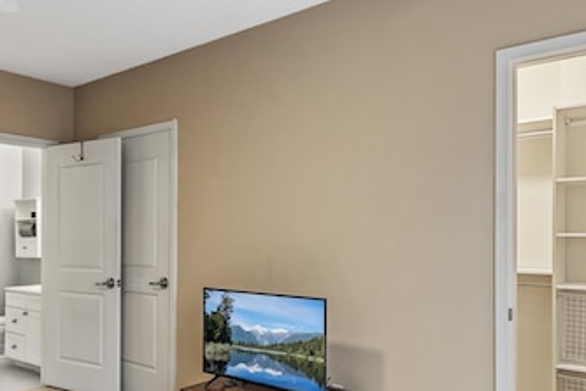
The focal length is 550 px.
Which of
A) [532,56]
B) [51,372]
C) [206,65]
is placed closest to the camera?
[532,56]

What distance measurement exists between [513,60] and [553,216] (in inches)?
58.7

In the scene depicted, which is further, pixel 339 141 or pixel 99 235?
pixel 99 235

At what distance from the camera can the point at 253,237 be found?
3490mm

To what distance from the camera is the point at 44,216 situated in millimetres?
4716

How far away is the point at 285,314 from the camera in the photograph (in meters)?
2.82

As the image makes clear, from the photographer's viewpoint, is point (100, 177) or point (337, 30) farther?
point (100, 177)

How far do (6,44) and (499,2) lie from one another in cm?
316

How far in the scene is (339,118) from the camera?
10.2ft

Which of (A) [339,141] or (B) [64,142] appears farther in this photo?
(B) [64,142]

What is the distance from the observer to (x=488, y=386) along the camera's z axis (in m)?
2.50

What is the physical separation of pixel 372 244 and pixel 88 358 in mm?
2672

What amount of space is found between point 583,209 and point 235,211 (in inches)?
89.6

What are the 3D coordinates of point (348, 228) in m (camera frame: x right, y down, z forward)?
(0.30, 0.19, 3.03)

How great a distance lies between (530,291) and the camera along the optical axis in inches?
154

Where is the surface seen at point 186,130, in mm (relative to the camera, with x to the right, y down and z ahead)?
(-751, -453, 3927)

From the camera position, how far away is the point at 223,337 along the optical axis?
305cm

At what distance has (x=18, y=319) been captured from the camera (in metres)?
5.26

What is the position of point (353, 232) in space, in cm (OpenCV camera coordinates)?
(33, 20, 301)

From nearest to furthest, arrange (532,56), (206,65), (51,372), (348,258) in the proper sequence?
(532,56) < (348,258) < (206,65) < (51,372)

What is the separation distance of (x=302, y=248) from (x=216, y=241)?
2.41 feet

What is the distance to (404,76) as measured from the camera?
2854mm

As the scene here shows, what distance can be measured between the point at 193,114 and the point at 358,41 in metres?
1.37
